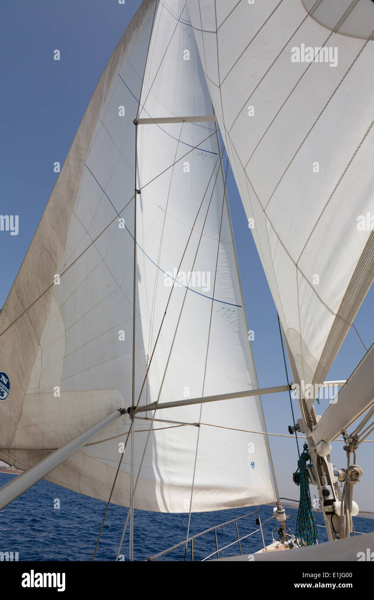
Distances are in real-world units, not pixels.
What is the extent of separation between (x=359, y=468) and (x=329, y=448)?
35 cm

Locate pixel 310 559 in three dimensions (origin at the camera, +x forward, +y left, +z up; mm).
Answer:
(974, -350, -736)

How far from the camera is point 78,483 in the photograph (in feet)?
12.2

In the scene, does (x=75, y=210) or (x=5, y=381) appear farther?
(x=75, y=210)

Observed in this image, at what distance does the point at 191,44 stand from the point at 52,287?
18.3 ft

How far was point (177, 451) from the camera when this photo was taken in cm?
450

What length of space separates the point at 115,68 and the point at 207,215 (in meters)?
2.58

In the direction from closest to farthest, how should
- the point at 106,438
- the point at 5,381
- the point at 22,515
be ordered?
the point at 5,381 → the point at 106,438 → the point at 22,515

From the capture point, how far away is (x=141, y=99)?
16.2 feet

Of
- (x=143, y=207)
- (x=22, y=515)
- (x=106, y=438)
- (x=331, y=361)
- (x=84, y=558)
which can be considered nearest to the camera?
(x=331, y=361)

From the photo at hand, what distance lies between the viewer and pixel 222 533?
1806 cm

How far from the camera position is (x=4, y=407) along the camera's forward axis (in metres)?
3.21

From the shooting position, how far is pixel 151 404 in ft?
11.3

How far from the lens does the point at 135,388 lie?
4.28 meters

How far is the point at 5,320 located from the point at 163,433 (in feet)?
8.00

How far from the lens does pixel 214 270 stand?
5.69 meters

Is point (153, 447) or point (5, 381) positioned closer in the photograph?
point (5, 381)

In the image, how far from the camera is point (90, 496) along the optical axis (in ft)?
12.7

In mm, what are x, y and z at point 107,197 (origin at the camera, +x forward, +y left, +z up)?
(4285, 995, 1275)

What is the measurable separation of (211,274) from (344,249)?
13.3ft

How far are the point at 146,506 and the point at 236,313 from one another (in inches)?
115

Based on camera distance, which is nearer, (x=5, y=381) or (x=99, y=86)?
(x=5, y=381)

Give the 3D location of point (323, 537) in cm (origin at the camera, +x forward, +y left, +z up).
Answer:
(2177, -864, -1505)
